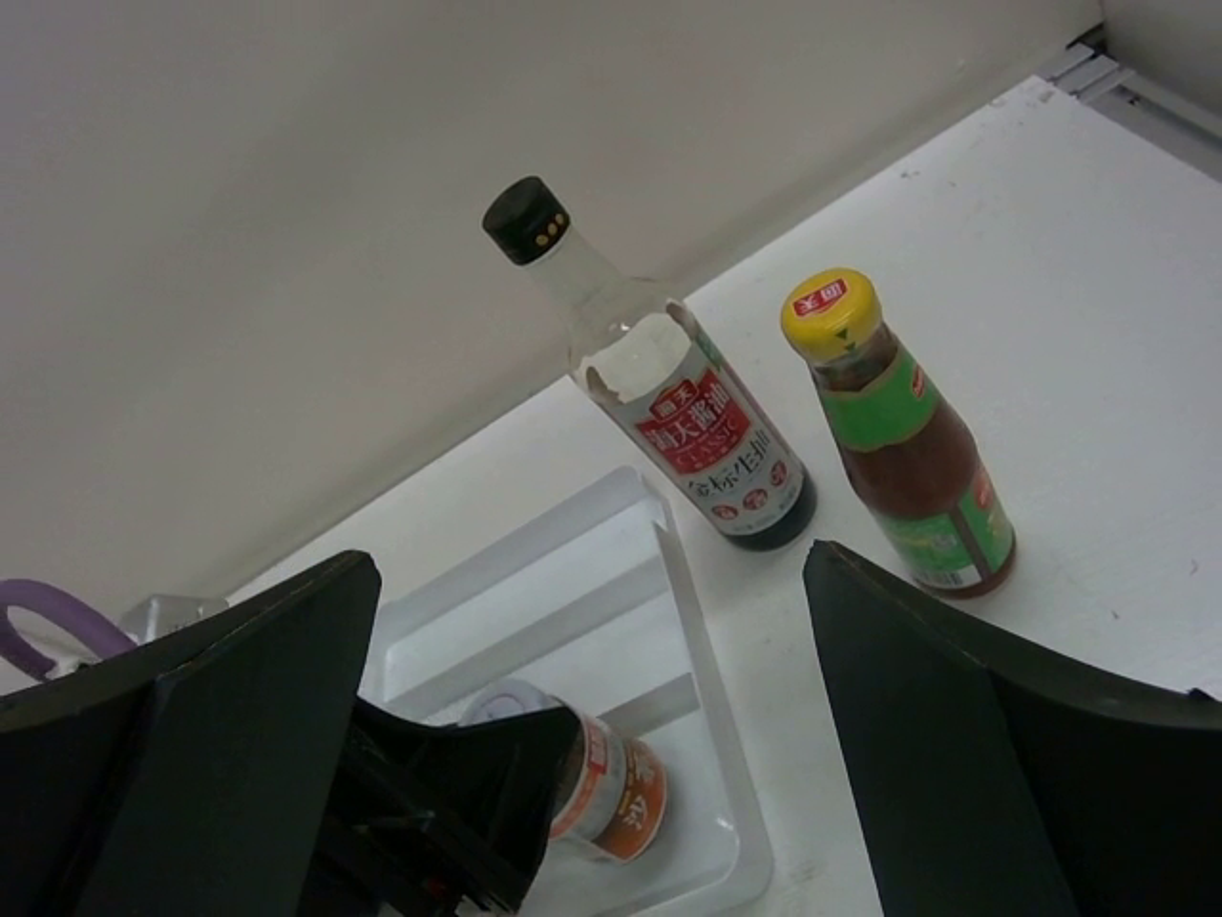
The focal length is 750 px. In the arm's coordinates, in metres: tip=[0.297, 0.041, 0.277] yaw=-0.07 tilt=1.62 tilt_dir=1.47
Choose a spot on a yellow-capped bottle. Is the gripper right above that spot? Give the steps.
Yellow-capped bottle: at (909, 457)
Spot straight below the gripper: (965, 867)
Offset right in the image ~ 0.048 m (measured parallel to the ground, though from here the point appears left of the landing spot)
Offset up in the image ~ 0.111 m
Image right, in the arm's axes = (cos(yaw), sin(yaw)) = (cos(-0.07), sin(-0.07)) = (0.998, -0.070)
Image up, in the arm's axes = (-sin(yaw), cos(yaw)) = (0.070, 0.998)
Move = offset right * image right + offset up * image up = 0.048 * (0.998, -0.070) + 0.111 * (0.070, 0.998) = (0.056, 0.107) m
Target = tip + move = (0.297, 0.041) + (0.056, 0.107) = (0.353, 0.148) m
Length of the move = sqrt(0.056**2 + 0.107**2) = 0.121 m
Lined up (within 0.02 m)? 0.121 >= 0.02, so no
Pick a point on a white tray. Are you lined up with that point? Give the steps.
White tray: at (579, 606)
Spot straight below the gripper: (965, 867)
Offset right in the image ~ -0.176 m
Offset up in the image ~ 0.173 m
Image right, in the arm's axes = (cos(yaw), sin(yaw)) = (cos(-0.07), sin(-0.07)) = (0.998, -0.070)
Image up, in the arm's axes = (-sin(yaw), cos(yaw)) = (0.070, 0.998)
Move = offset right * image right + offset up * image up = -0.176 * (0.998, -0.070) + 0.173 * (0.070, 0.998) = (-0.164, 0.185) m
Target = tip + move = (0.297, 0.041) + (-0.164, 0.185) = (0.133, 0.226) m
Length of the move = sqrt((-0.164)**2 + 0.185**2) = 0.247 m
Lined up (within 0.02 m)? 0.247 >= 0.02, so no
